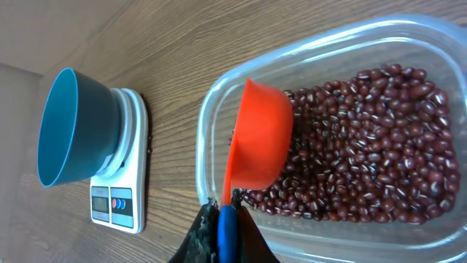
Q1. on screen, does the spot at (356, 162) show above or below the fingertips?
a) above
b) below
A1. a

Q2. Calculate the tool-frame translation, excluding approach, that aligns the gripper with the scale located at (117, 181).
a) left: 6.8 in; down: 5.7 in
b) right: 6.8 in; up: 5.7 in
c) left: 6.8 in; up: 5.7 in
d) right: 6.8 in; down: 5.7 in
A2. a

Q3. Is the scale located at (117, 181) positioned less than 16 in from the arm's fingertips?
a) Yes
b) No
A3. a

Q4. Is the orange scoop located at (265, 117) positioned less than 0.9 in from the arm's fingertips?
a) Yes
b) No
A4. b

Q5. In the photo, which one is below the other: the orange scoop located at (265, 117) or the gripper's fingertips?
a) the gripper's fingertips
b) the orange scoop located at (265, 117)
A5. a

